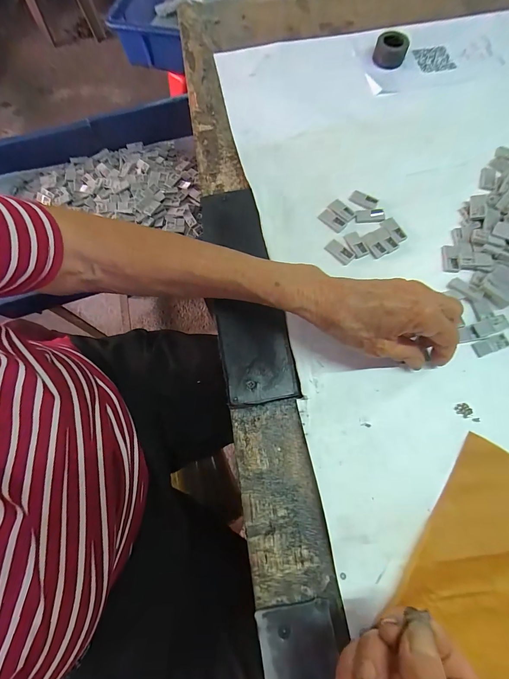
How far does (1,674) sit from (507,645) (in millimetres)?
321

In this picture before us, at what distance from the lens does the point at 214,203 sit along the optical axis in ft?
1.047

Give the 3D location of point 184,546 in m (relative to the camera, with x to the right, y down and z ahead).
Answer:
(-0.074, 0.220, 0.331)

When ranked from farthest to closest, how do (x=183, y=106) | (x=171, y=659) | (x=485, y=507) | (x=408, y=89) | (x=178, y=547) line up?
1. (x=183, y=106)
2. (x=408, y=89)
3. (x=178, y=547)
4. (x=171, y=659)
5. (x=485, y=507)

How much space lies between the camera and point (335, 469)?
238mm

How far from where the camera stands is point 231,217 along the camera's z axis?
322 mm

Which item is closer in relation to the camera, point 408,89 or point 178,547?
point 178,547

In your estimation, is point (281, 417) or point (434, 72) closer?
point (281, 417)

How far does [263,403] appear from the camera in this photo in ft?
0.858

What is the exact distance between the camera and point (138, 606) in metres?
0.289

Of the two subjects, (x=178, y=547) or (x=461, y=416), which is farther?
(x=178, y=547)

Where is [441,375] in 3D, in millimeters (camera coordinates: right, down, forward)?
(160, 31, 265)

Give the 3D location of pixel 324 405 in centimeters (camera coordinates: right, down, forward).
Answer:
(5.8, 5.5, 26.0)

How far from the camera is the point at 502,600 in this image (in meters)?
0.217

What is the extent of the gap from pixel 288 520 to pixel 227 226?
10.96 inches

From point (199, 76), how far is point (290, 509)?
530 millimetres

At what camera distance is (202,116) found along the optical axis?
1.228 feet

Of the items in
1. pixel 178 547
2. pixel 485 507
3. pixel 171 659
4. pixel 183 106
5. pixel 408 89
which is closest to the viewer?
pixel 485 507

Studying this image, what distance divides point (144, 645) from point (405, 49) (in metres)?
0.679

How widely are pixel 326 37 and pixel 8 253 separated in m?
0.479

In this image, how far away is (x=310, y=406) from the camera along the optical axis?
0.258 m

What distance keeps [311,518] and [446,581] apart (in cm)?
9.9

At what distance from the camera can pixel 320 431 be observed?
0.820 feet
